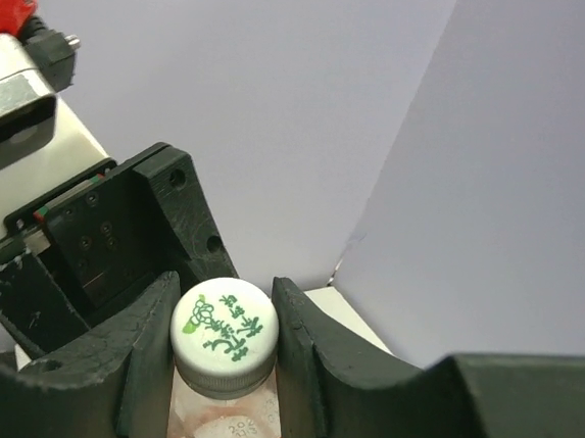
(1) Is a finger opening of 10 millimeters too small for the white cap at (223, 322)?
Solution: yep
(2) Say whether the white cap at (223, 322) appears up or down from the slim orange bottle in the image.
Solution: up
